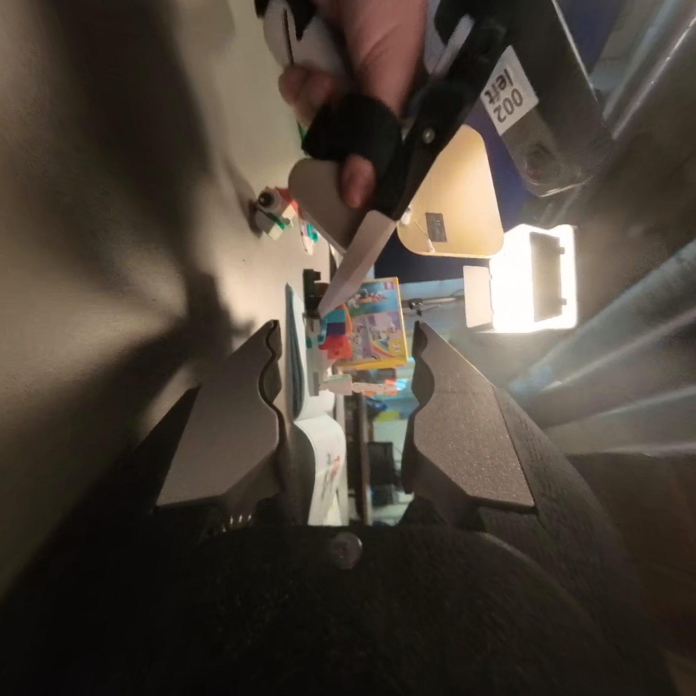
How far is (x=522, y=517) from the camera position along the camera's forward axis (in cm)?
5.9

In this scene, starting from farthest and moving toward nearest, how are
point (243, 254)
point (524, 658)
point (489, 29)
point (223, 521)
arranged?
point (243, 254) > point (489, 29) > point (223, 521) > point (524, 658)

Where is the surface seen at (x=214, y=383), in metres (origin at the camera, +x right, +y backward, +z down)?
(-0.043, -0.094, 0.011)

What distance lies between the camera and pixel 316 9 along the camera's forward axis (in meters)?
0.141

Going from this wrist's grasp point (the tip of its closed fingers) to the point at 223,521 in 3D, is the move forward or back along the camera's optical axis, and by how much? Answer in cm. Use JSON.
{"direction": "back", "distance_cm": 9.1}

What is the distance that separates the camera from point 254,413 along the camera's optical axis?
83 millimetres

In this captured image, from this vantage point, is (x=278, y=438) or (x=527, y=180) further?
(x=527, y=180)

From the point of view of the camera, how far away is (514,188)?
1.709 metres

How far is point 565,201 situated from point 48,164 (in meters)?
3.710

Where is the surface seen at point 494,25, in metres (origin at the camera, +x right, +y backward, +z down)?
(0.062, -0.124, -0.137)

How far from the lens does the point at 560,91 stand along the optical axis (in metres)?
0.146

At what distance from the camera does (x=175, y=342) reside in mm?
110

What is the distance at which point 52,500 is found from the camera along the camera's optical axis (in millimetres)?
64

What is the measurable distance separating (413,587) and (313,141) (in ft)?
0.583

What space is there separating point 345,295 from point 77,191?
114 mm

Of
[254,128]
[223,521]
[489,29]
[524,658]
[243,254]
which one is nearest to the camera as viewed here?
[524,658]

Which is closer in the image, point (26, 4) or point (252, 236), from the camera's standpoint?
point (26, 4)

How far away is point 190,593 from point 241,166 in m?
0.216

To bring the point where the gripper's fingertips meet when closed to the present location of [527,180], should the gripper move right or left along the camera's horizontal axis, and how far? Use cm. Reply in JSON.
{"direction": "right", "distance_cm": 11.5}

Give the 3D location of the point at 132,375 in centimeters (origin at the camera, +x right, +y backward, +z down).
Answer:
(-6.5, -8.9, 0.8)

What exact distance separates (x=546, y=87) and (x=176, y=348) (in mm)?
213

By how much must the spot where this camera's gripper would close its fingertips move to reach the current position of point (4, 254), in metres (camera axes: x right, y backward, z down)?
(-0.070, 0.094, -0.006)

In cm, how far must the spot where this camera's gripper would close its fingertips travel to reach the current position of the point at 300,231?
24.4

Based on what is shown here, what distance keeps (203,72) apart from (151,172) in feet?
0.290

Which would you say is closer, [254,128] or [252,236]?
[252,236]

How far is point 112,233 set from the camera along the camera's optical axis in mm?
86

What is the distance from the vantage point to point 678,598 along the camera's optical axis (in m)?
2.484
